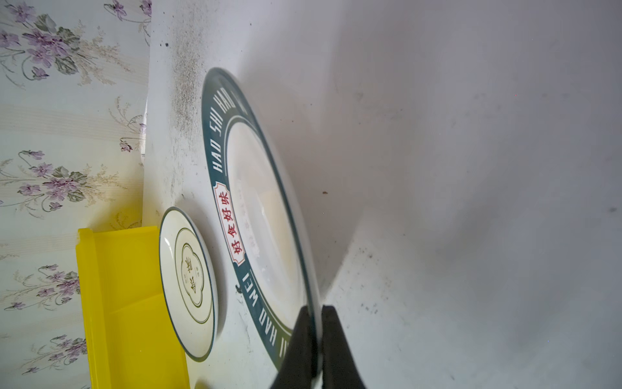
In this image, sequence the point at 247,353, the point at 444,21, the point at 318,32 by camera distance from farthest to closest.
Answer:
the point at 247,353 > the point at 318,32 > the point at 444,21

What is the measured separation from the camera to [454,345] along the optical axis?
0.099 m

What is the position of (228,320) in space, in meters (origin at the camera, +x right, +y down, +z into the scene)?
(-0.096, 0.133, 0.242)

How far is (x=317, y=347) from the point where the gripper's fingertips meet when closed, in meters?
0.024

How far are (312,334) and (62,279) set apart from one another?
0.682 meters

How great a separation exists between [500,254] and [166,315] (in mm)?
427

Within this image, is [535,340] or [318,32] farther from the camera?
[318,32]

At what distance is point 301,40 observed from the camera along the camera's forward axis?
0.468 feet

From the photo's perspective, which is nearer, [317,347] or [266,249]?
[317,347]

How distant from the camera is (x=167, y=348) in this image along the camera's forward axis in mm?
332

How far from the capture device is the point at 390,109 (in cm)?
10.9

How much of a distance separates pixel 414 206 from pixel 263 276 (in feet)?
0.439

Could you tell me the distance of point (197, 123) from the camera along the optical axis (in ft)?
0.837

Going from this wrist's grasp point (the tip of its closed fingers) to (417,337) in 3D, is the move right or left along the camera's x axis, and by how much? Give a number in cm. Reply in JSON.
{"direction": "right", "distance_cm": 5.2}

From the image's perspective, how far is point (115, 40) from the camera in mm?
353

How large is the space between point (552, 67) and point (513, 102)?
13mm

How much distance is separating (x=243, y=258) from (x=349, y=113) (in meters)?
0.154

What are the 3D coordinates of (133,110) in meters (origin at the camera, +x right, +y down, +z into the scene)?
(-0.340, -0.145, 0.408)

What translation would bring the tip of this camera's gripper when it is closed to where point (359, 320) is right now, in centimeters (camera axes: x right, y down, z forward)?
(2.7, 2.1, 3.6)

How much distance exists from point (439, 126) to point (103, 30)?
1.645 feet

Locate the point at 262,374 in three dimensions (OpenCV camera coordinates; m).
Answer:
(-0.049, 0.159, 0.204)

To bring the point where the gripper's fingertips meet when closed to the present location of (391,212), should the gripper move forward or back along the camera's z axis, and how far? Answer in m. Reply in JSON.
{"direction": "forward", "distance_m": 0.018}

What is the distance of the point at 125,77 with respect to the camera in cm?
38.0

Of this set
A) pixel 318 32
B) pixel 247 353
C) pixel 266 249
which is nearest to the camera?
pixel 318 32

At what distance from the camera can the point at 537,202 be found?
0.255 ft

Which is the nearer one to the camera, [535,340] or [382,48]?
[535,340]

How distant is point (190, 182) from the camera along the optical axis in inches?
11.14
